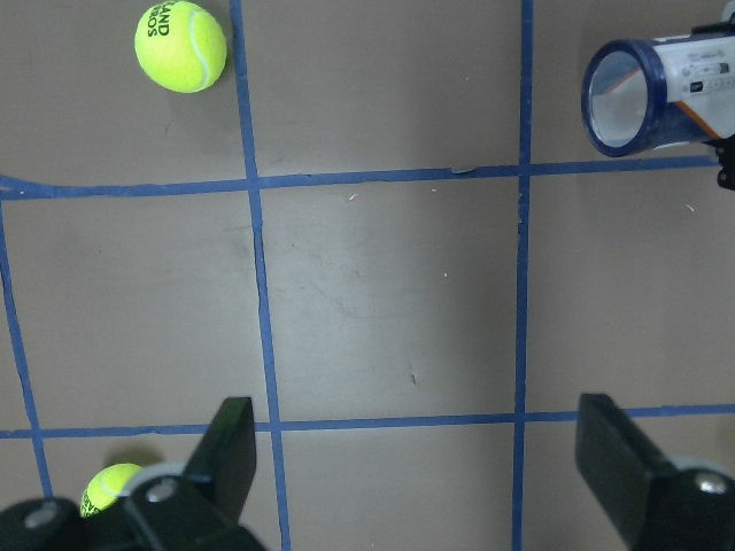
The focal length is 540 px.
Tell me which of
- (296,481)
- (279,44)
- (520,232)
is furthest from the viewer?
(296,481)

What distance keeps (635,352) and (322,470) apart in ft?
1.07

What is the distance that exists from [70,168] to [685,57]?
1.586 feet

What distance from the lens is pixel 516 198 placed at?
18.68 inches

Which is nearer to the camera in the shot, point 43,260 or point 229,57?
point 229,57

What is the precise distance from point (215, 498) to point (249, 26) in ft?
1.39

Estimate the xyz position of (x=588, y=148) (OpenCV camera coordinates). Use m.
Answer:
(0.183, -0.108, 0.464)

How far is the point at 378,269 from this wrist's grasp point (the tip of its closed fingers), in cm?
33.4

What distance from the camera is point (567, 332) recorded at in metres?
0.50

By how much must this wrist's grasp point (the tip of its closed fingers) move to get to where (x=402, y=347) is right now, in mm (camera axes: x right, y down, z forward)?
(12, 31, 348)

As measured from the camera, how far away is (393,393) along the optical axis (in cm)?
51.8

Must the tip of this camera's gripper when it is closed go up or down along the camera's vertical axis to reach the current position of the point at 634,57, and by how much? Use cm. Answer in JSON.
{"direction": "up", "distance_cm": 18.1}

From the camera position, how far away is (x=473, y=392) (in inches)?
20.37

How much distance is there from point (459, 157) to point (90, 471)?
1.561 ft

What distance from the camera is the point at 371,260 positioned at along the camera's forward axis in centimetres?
48.8

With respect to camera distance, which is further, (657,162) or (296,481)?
(296,481)

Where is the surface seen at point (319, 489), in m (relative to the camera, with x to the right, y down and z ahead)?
(-0.058, 0.219, 0.543)

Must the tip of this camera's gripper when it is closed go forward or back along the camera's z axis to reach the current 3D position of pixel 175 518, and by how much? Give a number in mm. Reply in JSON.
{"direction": "back", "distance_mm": 69}

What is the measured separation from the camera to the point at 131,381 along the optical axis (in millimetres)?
517

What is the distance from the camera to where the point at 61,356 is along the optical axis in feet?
1.68

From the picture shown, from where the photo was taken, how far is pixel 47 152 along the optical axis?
1.532 ft

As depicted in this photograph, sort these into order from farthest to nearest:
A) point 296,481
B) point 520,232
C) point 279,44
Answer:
point 296,481 > point 520,232 > point 279,44

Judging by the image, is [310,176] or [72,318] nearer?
[310,176]

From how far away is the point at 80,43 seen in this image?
0.45m

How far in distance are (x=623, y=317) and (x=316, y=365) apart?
29.1cm

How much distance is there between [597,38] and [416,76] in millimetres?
153

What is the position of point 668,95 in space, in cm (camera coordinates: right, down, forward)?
(18.2, -11.1, 33.4)
